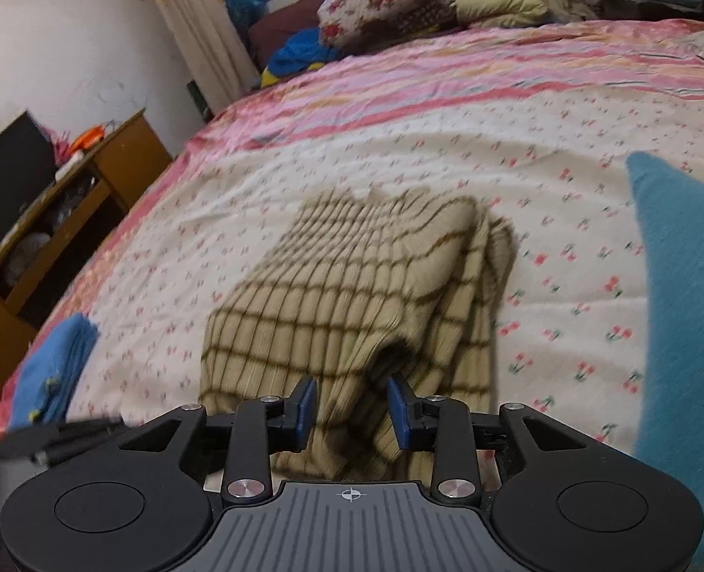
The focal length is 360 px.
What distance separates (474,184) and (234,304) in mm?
257

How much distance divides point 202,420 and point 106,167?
5.007 ft

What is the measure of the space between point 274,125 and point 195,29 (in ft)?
5.852

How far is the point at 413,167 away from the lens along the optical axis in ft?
1.344

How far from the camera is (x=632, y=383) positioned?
158mm

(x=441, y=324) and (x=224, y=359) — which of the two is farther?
(x=224, y=359)

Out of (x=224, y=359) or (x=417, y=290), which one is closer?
(x=417, y=290)

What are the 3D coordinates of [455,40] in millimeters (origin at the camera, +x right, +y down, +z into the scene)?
(283, -676, 791)

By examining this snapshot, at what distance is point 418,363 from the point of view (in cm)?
17.9

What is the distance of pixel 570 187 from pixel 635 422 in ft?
0.761

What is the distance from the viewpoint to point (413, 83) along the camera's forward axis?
606 mm

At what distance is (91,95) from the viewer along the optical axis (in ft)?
4.667

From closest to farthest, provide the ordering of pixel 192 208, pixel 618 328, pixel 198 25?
pixel 618 328, pixel 192 208, pixel 198 25

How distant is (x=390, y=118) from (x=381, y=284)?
1.423ft

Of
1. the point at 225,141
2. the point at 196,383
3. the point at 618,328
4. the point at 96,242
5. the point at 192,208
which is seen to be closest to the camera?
the point at 618,328

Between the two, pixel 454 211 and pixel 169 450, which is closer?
pixel 169 450

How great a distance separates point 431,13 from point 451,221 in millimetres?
1573

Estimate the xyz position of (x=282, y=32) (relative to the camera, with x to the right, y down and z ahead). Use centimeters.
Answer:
(-41.8, -153.1, 174.7)

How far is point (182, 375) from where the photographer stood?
30.3cm

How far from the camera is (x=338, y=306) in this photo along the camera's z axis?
20.4cm

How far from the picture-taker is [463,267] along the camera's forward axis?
21.6cm

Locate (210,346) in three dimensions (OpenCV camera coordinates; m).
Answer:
(-0.095, 0.040, 0.225)

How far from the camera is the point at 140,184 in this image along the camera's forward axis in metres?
1.301
